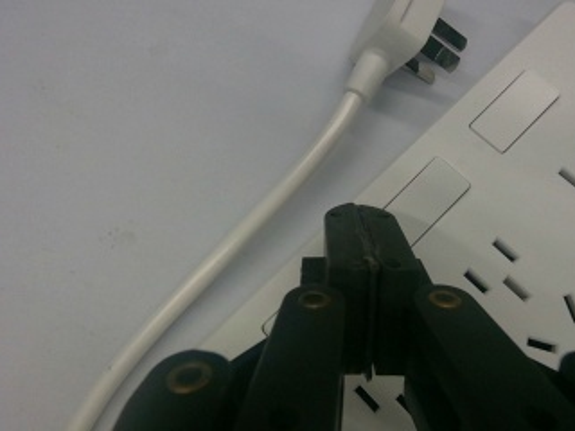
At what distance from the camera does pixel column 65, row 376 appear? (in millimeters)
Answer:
Roughly 137 mm from the viewpoint.
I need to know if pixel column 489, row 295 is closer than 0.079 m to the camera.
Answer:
No
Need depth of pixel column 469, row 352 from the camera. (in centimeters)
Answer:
Maybe 5 cm.
